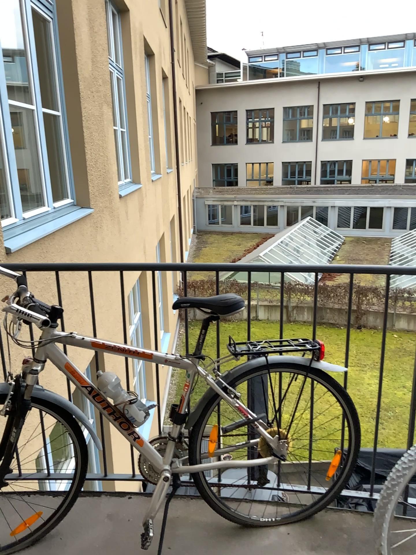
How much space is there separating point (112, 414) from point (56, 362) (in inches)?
11.1

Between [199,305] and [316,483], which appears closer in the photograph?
[199,305]

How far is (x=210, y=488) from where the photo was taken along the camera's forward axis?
191 centimetres

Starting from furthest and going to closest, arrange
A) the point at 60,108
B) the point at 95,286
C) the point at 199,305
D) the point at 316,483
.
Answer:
the point at 95,286
the point at 60,108
the point at 316,483
the point at 199,305

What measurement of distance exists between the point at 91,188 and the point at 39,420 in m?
2.14

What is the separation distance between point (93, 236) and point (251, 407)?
2.79m

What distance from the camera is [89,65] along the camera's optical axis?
403cm

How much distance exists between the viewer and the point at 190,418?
1742 mm

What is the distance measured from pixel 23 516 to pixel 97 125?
3.40m

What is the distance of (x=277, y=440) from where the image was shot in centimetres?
176

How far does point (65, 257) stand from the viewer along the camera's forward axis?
360 cm

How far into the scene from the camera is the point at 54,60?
147 inches

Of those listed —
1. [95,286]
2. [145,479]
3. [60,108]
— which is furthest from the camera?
[95,286]

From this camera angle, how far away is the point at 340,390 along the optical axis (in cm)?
180

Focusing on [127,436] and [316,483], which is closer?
[127,436]

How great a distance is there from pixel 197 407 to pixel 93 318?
211 cm

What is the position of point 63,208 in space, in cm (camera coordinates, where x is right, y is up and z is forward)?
(-115, 51, 368)

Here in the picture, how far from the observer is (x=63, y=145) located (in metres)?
3.88

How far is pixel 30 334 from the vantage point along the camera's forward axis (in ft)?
7.32

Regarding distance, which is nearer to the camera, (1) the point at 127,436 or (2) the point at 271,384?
(1) the point at 127,436

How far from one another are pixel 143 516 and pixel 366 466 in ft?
3.04

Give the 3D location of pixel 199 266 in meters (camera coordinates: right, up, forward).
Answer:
(-0.03, 0.02, 1.71)

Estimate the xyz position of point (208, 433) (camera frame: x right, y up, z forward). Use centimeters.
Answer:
(0, -62, 175)
